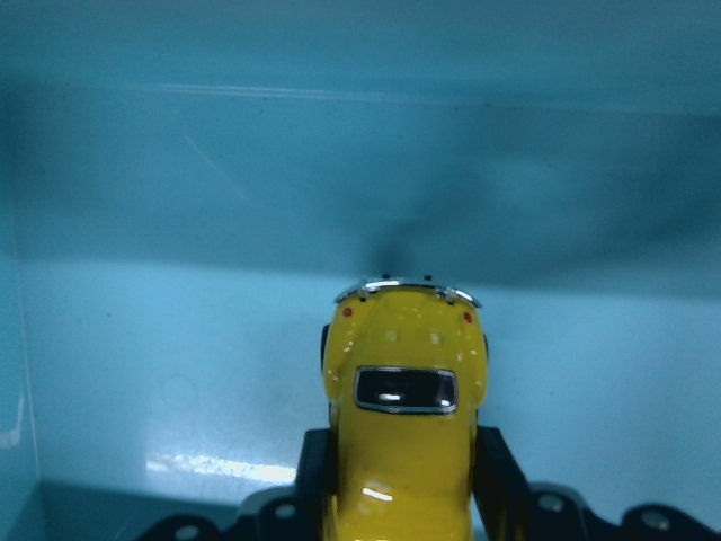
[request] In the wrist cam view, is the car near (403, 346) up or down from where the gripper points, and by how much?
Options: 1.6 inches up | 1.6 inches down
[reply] 1.6 inches up
